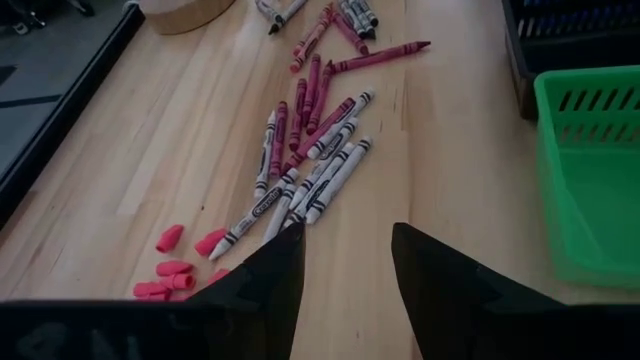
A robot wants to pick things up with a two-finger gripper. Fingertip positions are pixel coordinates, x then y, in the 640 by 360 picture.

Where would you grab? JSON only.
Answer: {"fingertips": [[155, 239], [188, 240]]}

